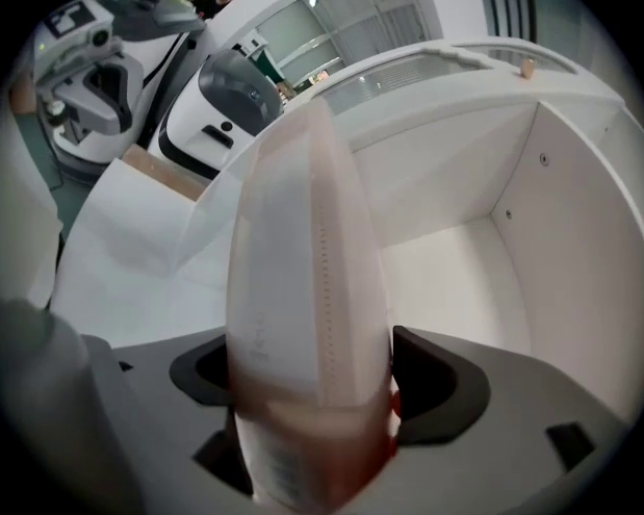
Query: How far is it from point (396, 253) over to point (394, 212)? Report lengths in cm. Round it.
Result: 11
Query: Going by depth from the camera, is point (381, 195) the nearer one relative to point (394, 212)? True or false?
Result: True
Query: For this image, is the camera closer to point (207, 149) or not, when compared with point (445, 144)? True or false?
Result: False
Query: i need the depth for point (381, 236)
Report lengths in cm. Round it.
Result: 27
Query: Does the camera see point (221, 151) at a greater distance than point (396, 253)? True or false?
Result: True
Query: Distance between point (381, 236) and point (381, 195) please
Report lengths in cm. Round it.
Result: 11
